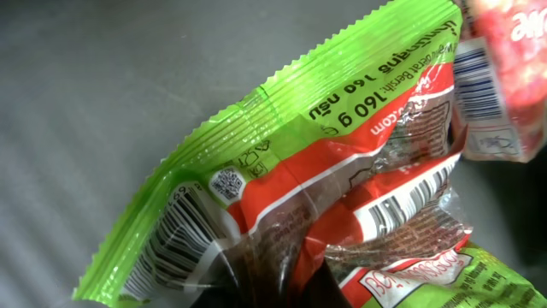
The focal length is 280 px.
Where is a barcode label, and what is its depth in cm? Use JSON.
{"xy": [226, 184], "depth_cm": 8.6}
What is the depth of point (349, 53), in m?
0.094
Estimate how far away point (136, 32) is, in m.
0.091
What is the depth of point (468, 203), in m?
0.123
